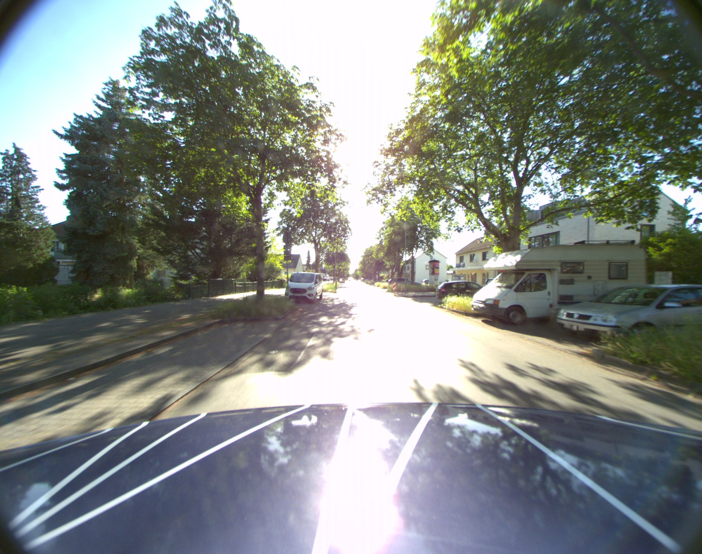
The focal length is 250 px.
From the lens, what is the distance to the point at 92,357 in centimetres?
472

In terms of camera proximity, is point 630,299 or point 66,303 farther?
point 66,303

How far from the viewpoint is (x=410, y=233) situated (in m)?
27.8

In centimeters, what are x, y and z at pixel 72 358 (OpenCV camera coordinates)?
(-527, 147, 465)

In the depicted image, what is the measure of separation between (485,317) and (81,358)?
10719 millimetres

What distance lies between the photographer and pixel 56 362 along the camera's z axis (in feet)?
14.3

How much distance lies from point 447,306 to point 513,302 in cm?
416

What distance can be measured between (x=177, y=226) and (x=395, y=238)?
2174 centimetres

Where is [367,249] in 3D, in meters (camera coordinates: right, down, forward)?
(4.00, -8.27, 67.41)

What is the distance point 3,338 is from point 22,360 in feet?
8.41

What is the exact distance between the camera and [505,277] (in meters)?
9.67

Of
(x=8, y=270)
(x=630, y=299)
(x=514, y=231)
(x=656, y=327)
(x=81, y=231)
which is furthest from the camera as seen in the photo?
(x=8, y=270)

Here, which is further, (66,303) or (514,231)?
(514,231)

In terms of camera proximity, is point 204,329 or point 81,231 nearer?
point 204,329

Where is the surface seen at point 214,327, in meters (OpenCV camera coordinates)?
(-4.34, 1.49, 7.75)

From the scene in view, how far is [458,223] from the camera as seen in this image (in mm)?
15331

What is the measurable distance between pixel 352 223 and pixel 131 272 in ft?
58.2

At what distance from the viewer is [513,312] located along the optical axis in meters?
8.39

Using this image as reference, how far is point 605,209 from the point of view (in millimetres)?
10476

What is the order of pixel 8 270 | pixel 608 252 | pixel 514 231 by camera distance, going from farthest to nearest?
1. pixel 8 270
2. pixel 514 231
3. pixel 608 252

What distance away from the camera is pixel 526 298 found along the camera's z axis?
27.4ft

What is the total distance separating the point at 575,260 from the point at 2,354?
1458 cm

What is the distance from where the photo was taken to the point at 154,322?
8.13 metres
